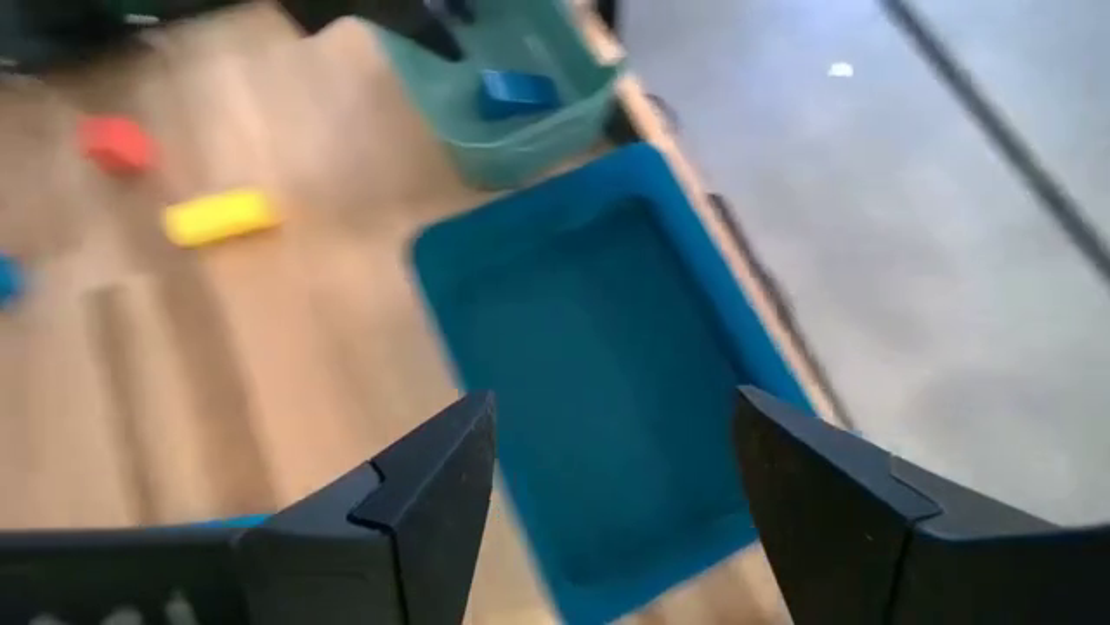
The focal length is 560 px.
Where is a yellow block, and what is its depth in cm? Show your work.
Position in the image: (233, 214)
Opposite edges: (214, 195), (225, 237)
Span in pixels = √((225 − 214)² + (237 − 195)²) = 43 px
True span ≈ 3.0 cm
Distance from the camera = focal length × true span ÷ span in pixels = 560 × 3.0 ÷ 43 = 39.1 cm
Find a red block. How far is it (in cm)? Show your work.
Position in the image: (117, 144)
Opposite edges: (117, 117), (117, 172)
Span in pixels = 172 − 117 = 55 px
True span ≈ 4.1 cm
Distance from the camera = focal length × true span ÷ span in pixels = 560 × 4.1 ÷ 55 = 41.7 cm
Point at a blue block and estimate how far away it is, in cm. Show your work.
Position in the image: (514, 94)
Opposite edges: (479, 94), (557, 94)
Span in pixels = 557 − 479 = 78 px
True span ≈ 6.5 cm
Distance from the camera = focal length × true span ÷ span in pixels = 560 × 6.5 ÷ 78 = 46.7 cm
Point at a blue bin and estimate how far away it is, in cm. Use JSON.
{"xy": [595, 315], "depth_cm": 41.4}
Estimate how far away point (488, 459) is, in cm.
9.6
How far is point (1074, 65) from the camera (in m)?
1.611
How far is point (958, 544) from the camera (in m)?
0.052
